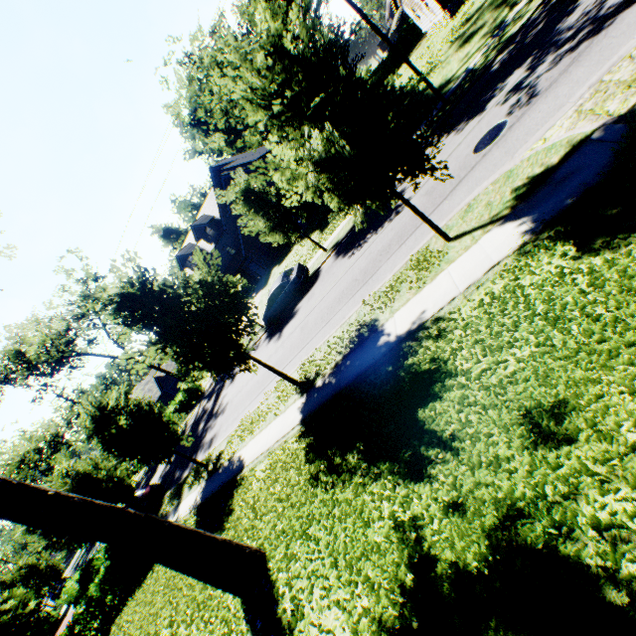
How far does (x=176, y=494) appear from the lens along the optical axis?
18.2 m

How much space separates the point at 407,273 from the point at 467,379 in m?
4.62

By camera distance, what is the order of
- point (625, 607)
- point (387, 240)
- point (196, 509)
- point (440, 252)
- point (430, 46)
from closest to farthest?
1. point (625, 607)
2. point (440, 252)
3. point (387, 240)
4. point (196, 509)
5. point (430, 46)

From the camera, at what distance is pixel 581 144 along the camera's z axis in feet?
19.6

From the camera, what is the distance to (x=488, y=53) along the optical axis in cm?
1448

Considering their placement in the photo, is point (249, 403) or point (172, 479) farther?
point (172, 479)

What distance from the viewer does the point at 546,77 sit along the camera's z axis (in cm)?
880

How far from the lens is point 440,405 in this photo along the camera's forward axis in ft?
16.8

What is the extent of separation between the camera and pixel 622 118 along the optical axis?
547 cm

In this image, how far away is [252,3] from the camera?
15.5m

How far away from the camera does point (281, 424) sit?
10.7 meters

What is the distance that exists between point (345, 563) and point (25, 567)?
45.4 metres

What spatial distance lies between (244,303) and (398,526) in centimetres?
817

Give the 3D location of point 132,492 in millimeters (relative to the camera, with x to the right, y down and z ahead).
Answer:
(-11064, 10412, 18984)

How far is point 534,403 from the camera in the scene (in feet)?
12.3

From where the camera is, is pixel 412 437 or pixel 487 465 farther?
pixel 412 437

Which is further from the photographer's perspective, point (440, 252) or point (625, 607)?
point (440, 252)

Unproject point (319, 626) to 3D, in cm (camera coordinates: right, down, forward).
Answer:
(2, 417, 430)

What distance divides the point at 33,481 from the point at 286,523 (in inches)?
2686

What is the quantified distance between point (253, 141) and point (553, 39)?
1823 cm

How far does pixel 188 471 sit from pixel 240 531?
12.9 m

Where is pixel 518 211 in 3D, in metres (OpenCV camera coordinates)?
(4.07, -2.17, 6.46)

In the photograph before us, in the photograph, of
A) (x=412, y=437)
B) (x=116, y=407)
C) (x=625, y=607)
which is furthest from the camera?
(x=116, y=407)
